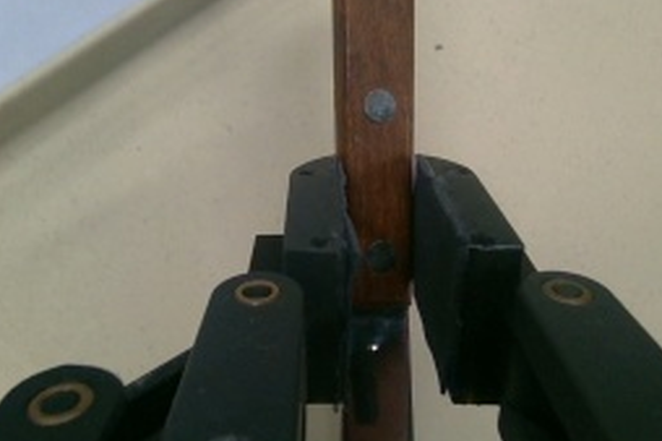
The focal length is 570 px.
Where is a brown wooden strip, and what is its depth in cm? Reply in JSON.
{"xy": [368, 53], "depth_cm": 9.2}
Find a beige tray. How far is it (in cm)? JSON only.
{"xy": [645, 37], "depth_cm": 17.1}
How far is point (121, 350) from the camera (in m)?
0.13
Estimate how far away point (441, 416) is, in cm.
13.6
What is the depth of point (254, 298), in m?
0.07
